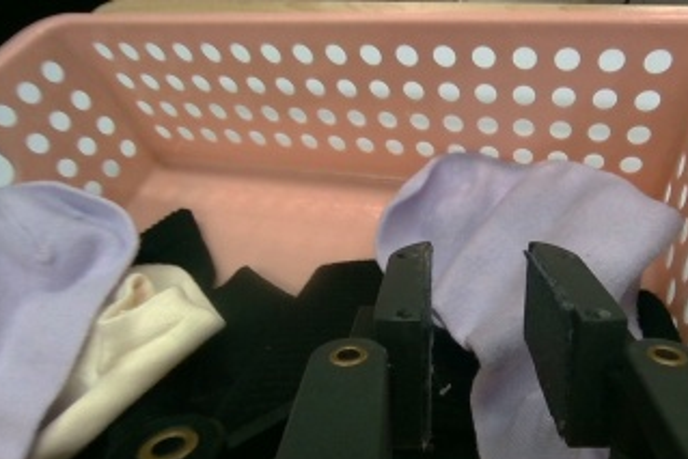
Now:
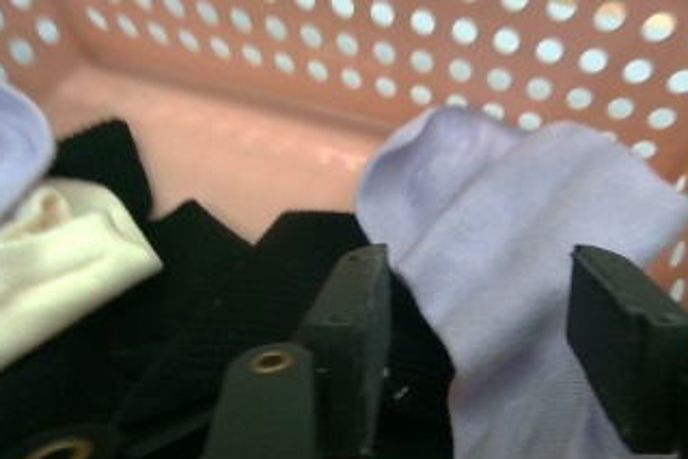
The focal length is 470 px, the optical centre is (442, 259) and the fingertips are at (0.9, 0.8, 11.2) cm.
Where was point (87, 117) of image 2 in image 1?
[161, 211]
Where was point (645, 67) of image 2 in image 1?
[611, 95]
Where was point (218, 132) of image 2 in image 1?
[263, 207]
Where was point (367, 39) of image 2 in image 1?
[372, 111]
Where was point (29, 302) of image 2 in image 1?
[129, 364]
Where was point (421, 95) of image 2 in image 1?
[425, 149]
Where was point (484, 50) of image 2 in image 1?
[469, 104]
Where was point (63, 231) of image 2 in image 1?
[149, 305]
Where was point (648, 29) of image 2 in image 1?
[603, 63]
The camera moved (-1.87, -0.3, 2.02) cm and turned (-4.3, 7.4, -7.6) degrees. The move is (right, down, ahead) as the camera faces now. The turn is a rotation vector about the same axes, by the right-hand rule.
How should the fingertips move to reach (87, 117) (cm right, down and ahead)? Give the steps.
Match in image 1: (161, 211)
Lens distortion: small
Without the rotation = (161, 211) rotated by (4.3, -7.4, 7.6) degrees = (79, 124)
Disparity in x = 79 - 87 = -8 px, too small to triangulate
Depth by eye: about 20.0 cm
Right of the camera: about -15.3 cm
Down from the camera: about -6.1 cm
From the fingertips = (right, down, depth) - fingertips = (-15.3, -6.1, 20.0) - (0.9, 0.8, 11.2) = (-16.2, -6.9, 8.8) cm
Between the fingers? no
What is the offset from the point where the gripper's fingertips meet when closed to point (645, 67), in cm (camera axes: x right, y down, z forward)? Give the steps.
Match in image 1: (611, 95)
Lens distortion: small
Without the rotation = (611, 95) rotated by (4.3, -7.4, 7.6) degrees = (571, 82)
Disparity in x = 571 - 645 = -74 px
Pixels from centre = 571 - 442 = 129 px
Depth = (focal length * move right - pixels from centre * move ahead) / disparity = (470 * (-1.87) - 129 * 2.02) / (-74) = (-878.9 - 260.58) / (-74) = -1139.48 / (-74) = 15.4 cm
Right of the camera = (x - centre x) * depth / focal length = (645 - 442) * 15.4 / 470 = 6.7 cm
Down from the camera = (y - centre y) * depth / focal length = (67 - 259) * 15.4 / 470 = -6.3 cm
From the fingertips = (right, down, depth) - fingertips = (6.7, -6.3, 15.4) - (0.9, 0.8, 11.2) = (5.8, -7.1, 4.2) cm
Between the fingers? no
